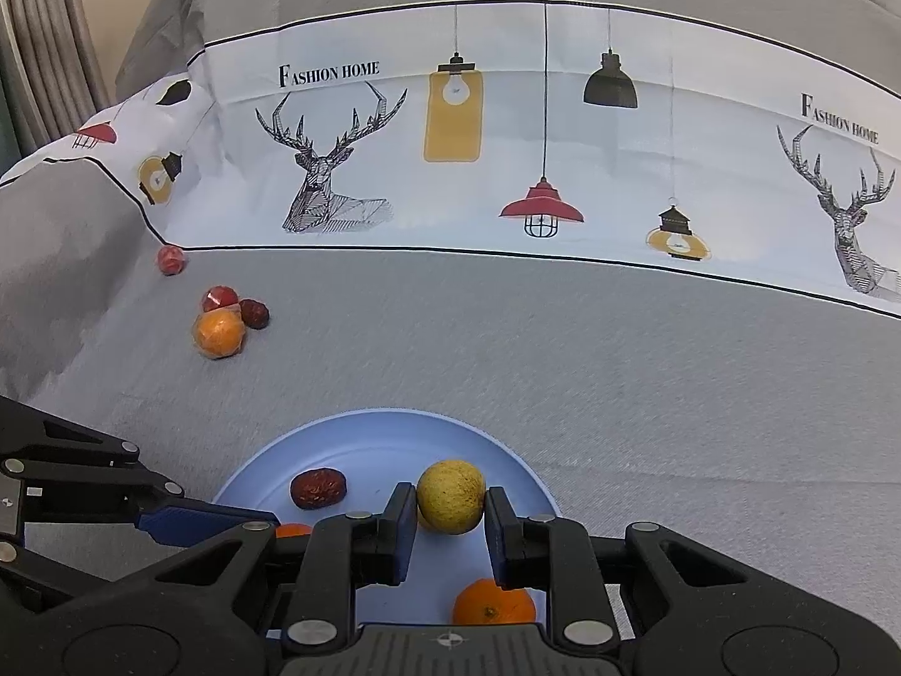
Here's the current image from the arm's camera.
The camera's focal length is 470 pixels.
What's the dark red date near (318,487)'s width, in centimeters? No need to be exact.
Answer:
2
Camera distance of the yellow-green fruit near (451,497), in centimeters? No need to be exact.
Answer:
15
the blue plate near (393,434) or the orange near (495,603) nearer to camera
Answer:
orange
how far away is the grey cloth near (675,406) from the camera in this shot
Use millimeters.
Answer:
291
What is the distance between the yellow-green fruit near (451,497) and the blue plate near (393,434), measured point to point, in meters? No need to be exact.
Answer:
0.13
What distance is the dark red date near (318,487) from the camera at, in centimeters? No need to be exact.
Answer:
25
